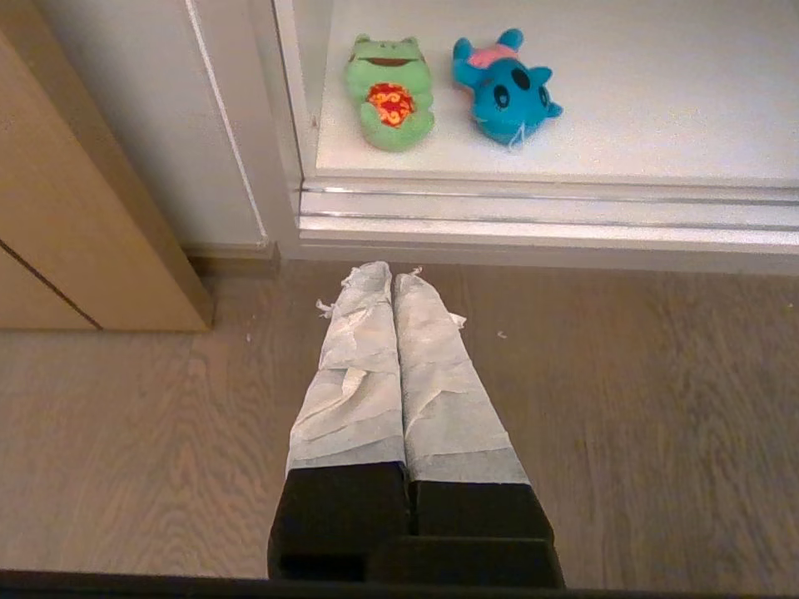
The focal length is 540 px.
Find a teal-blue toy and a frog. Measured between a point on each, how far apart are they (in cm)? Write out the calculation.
Teal-blue toy: at (513, 106), depth ≈ 71.7 cm
Frog: at (388, 73), depth ≈ 75.3 cm
Offset across the image ≈ 17.5 cm
Depth offset = 75.3 - 71.7 = 3.6 cm
Distance = √(offset across the image² + depth offset²) = √(17.5² + 3.6²) = 17.9 cm
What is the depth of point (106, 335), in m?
0.77
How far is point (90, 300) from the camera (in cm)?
65.3
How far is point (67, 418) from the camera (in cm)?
72.6
